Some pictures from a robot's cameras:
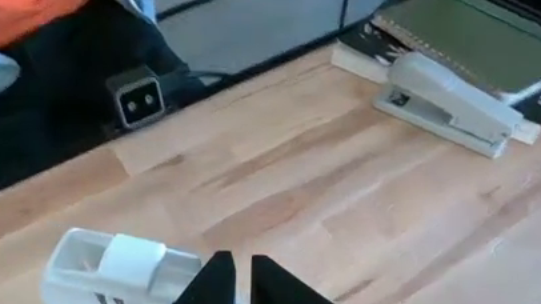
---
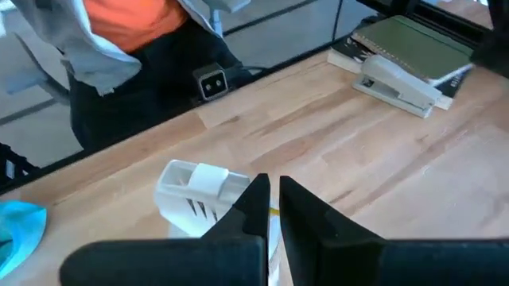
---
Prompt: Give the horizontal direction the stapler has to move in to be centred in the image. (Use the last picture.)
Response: Left.

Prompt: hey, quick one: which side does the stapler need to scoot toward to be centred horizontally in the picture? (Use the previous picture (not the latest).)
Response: Left.

